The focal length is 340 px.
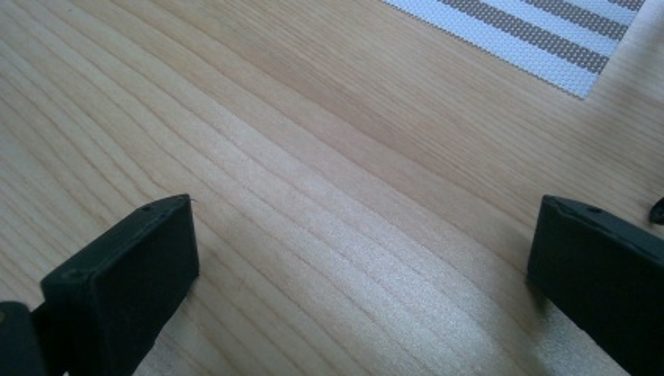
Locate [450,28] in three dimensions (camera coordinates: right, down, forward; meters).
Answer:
(0.049, -0.066, 0.139)

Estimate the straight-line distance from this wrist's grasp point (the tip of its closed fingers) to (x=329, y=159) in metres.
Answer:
0.020

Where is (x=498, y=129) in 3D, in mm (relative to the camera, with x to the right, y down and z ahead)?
(59, -21, 118)

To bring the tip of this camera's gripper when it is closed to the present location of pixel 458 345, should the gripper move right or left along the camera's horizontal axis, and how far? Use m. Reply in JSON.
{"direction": "right", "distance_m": 0.024}

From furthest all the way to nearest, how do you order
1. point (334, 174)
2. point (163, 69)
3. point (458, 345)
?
point (163, 69)
point (334, 174)
point (458, 345)

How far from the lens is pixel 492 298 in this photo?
9.3 cm

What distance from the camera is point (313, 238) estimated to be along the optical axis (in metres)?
0.101

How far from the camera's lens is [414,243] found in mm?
100

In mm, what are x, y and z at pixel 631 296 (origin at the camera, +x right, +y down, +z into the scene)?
(54, 19, 60)

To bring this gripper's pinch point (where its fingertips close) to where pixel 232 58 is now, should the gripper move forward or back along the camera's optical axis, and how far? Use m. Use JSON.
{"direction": "forward", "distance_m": 0.021}

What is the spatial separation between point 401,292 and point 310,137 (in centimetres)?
5.8

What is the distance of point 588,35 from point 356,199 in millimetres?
121

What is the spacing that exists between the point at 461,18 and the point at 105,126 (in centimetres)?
14.5

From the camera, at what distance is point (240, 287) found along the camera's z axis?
0.095 metres

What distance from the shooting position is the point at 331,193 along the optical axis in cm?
10.7

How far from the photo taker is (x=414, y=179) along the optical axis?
0.358 ft

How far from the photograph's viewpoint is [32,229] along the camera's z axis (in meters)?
0.103

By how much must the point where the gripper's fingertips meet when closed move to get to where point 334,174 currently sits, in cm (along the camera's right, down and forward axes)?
(-0.8, -1.3, -0.2)

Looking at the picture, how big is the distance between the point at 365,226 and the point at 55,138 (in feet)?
0.364

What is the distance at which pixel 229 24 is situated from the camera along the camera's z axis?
142 mm

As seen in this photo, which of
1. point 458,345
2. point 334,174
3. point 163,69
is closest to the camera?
point 458,345

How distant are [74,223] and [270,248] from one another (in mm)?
61

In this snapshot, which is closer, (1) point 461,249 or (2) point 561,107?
(1) point 461,249

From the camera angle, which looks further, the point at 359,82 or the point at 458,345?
the point at 359,82

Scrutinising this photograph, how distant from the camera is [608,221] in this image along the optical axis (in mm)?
67

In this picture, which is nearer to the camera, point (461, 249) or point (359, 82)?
point (461, 249)

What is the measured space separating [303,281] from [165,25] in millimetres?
122
